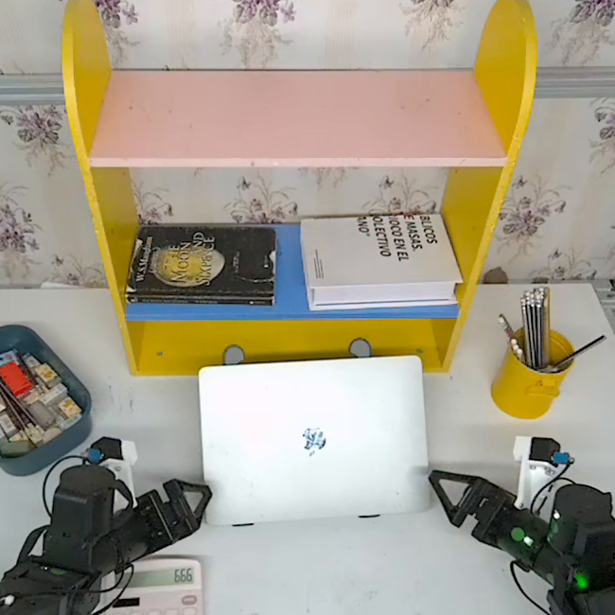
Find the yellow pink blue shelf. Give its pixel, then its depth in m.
(126, 121), 0.852 m
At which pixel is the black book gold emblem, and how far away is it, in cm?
(170, 264), 104.2 cm
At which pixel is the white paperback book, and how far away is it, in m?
(345, 262), 1.011 m
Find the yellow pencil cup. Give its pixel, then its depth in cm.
(523, 391), 100.1 cm
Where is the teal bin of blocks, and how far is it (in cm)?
(13, 393), 104.4 cm
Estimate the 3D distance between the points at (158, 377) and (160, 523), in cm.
36.0
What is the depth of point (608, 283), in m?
1.28
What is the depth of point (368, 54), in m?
0.97
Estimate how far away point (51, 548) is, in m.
0.69
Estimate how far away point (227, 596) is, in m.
0.88
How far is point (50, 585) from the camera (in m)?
0.64
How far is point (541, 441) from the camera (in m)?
0.83
